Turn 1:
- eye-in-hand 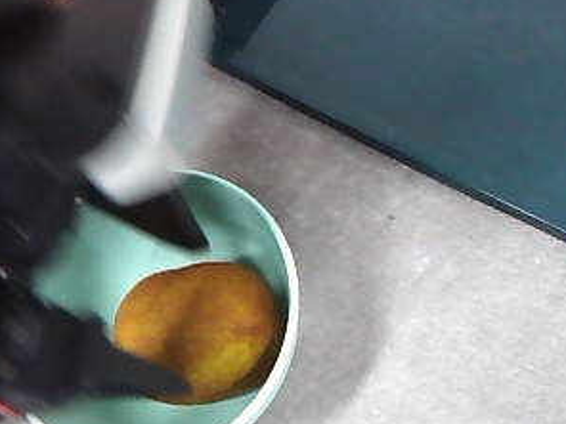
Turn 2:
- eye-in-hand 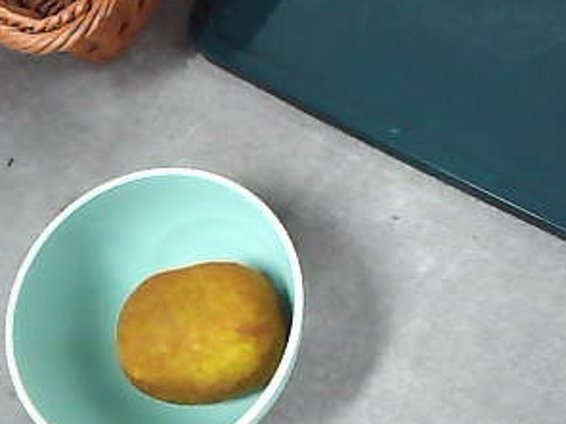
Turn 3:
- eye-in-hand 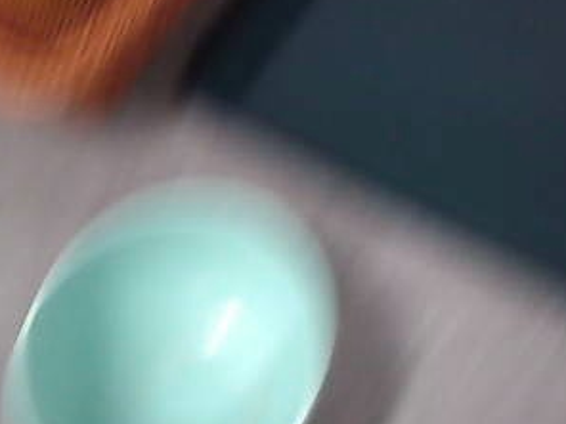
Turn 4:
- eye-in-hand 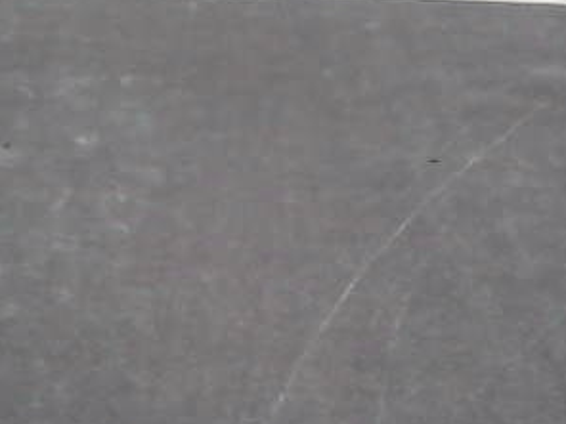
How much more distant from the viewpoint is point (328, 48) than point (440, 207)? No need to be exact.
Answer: ~177 mm
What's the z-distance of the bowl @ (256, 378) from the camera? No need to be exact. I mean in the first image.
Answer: ~338 mm
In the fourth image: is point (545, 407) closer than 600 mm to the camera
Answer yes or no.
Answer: yes
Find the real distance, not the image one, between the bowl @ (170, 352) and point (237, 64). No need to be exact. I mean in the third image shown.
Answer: ~156 mm
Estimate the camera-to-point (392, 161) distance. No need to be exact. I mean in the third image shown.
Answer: ~396 mm
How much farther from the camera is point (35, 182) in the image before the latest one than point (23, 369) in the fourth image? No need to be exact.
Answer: 132 mm
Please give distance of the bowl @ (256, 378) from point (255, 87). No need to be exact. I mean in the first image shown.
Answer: ~152 mm
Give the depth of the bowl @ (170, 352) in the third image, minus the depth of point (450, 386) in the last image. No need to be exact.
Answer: 54 mm
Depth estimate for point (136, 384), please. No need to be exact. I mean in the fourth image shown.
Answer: ~299 mm
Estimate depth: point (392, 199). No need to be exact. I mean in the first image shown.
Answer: ~383 mm
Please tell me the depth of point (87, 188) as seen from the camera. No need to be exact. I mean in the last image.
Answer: ~413 mm
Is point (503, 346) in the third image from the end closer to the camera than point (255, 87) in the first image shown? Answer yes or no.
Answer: yes
